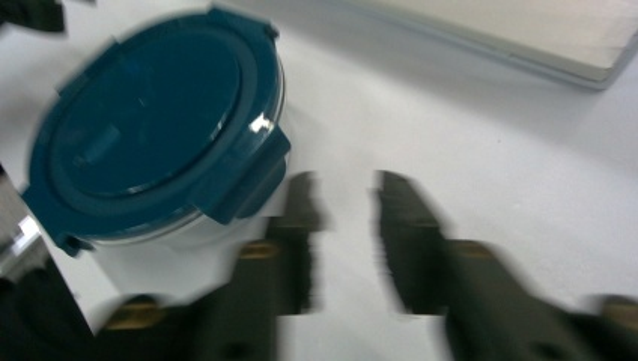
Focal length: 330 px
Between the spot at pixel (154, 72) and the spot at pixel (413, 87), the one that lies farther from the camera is the spot at pixel (413, 87).
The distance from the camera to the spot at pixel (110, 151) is 0.164 m.
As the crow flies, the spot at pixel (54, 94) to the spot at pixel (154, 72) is 0.215 m.
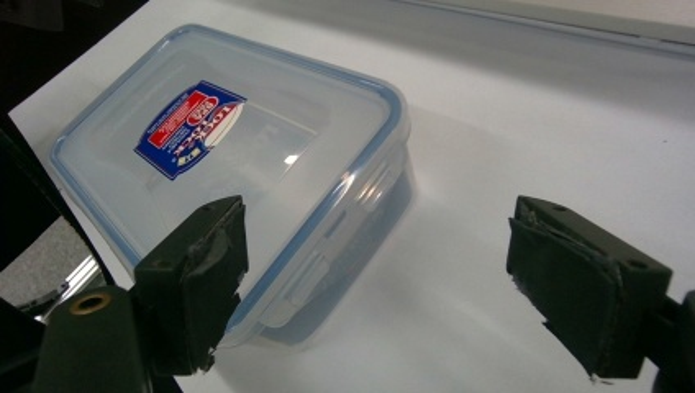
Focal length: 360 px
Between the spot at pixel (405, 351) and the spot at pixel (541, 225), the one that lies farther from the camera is the spot at pixel (405, 351).
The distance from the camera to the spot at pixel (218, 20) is 0.365 m.
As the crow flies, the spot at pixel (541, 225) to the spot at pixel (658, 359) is 0.031 m.
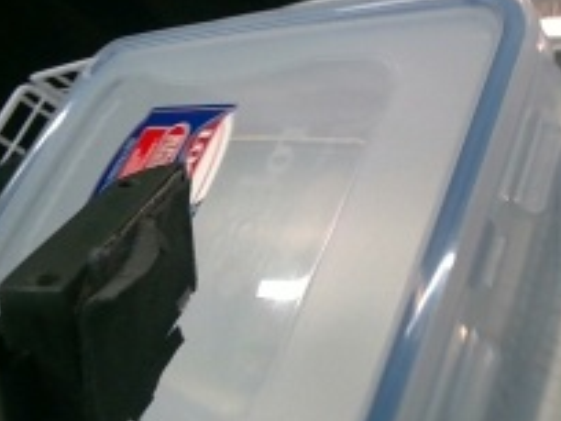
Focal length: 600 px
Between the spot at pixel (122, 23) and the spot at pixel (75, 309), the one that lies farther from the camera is the spot at pixel (122, 23).
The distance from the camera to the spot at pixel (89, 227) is 0.083 m.
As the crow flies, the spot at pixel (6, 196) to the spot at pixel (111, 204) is 0.202 m.
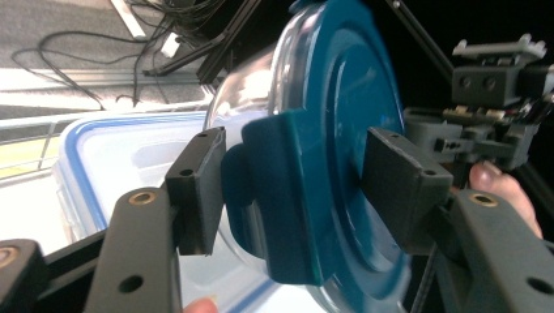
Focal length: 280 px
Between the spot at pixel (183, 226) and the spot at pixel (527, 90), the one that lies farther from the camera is the spot at pixel (527, 90).
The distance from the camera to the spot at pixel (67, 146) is 0.128 m.
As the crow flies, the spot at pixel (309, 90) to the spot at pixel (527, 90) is 0.210 m.
